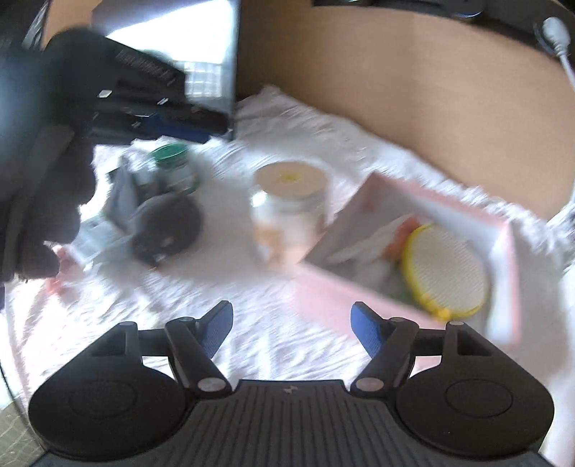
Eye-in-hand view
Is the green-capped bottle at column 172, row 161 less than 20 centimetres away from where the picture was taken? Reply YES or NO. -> NO
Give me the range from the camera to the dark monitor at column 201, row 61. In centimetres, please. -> ~33.3 centimetres
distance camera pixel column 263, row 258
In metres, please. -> ~0.315 metres
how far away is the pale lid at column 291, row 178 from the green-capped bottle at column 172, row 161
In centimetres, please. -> ~21.6 centimetres
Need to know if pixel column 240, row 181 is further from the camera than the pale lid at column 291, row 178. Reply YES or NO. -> YES
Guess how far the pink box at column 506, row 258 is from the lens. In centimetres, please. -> ~21.9 centimetres
